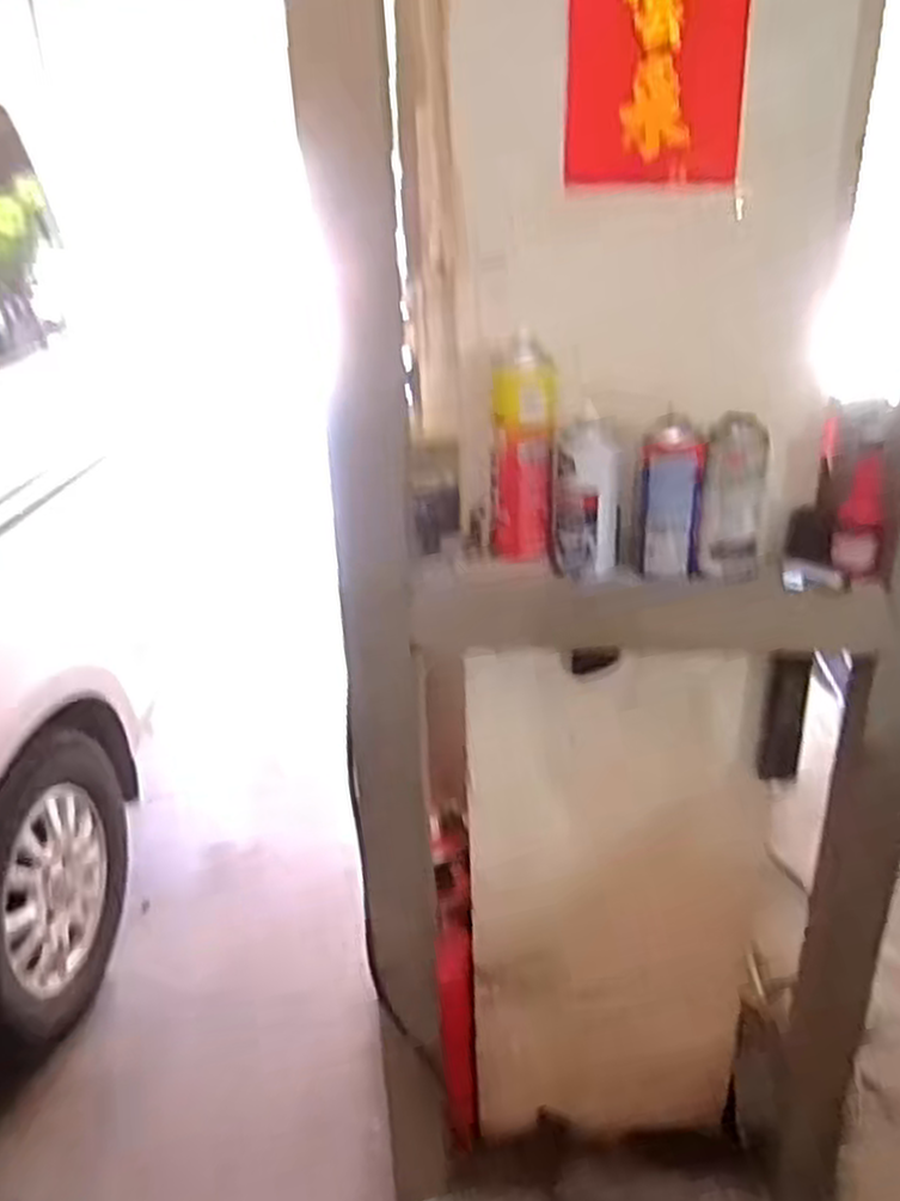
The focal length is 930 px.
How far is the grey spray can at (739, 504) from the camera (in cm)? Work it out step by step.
Edges: (742, 412), (727, 576)
True span ≈ 17.6 cm
Span in pixels = sqrt((742 - 727)^2 + (576 - 412)^2) = 165 px
Distance = focal length * true span / span in pixels = 930 * 17.6 / 165 = 99.2 cm
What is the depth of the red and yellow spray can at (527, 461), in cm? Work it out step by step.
Edges: (525, 333), (522, 563)
True span ≈ 24.7 cm
Span in pixels = sqrt((525 - 522)^2 + (563 - 333)^2) = 230 px
Distance = focal length * true span / span in pixels = 930 * 24.7 / 230 = 99.9 cm
